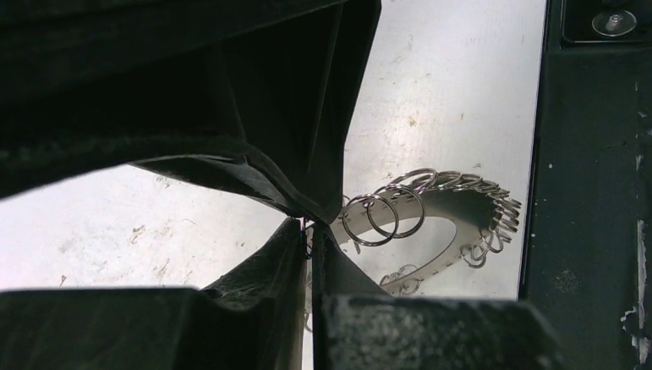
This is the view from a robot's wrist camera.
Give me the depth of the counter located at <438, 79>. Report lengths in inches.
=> 13.6 in
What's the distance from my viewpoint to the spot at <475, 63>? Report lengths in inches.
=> 13.4 in
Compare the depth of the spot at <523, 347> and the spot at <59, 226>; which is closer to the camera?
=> the spot at <523, 347>
